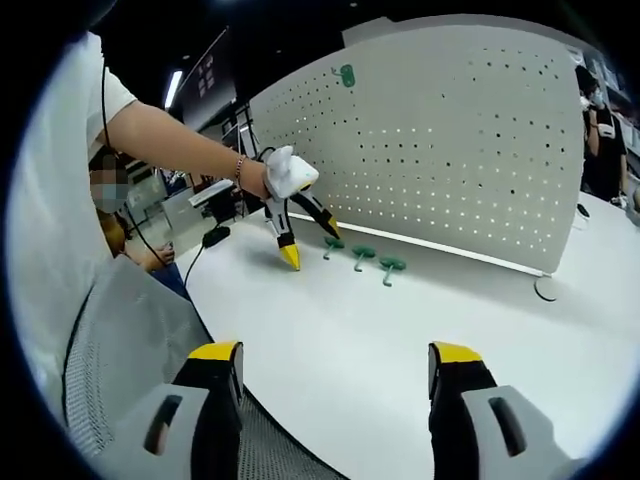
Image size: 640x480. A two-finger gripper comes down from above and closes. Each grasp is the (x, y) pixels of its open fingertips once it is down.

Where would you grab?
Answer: [[374, 266], [411, 264]]

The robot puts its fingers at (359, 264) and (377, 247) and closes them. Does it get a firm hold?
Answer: Yes

